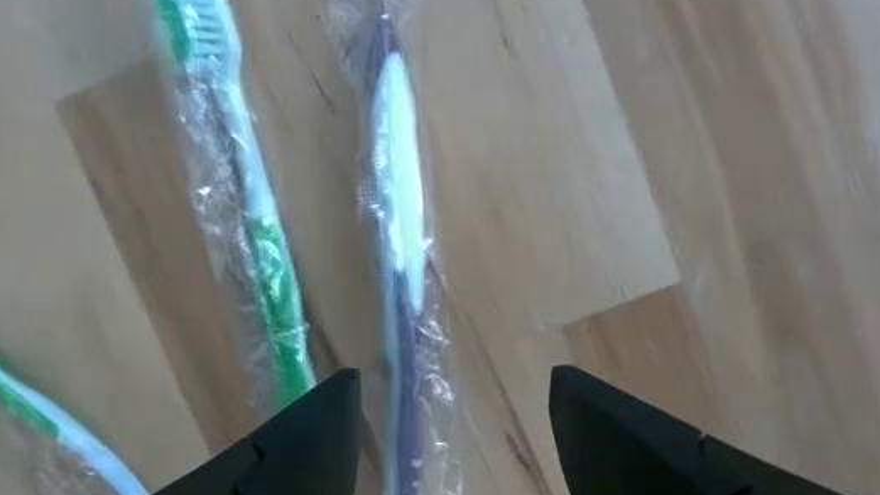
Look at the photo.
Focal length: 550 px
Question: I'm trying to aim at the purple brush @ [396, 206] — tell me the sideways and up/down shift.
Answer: 1.5 cm to the left; 2.9 cm up.

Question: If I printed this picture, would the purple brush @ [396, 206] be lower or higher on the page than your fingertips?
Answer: Higher.

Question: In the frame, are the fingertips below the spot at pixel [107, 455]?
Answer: No.

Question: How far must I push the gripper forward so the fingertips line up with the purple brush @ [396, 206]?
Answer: 3.2 cm.

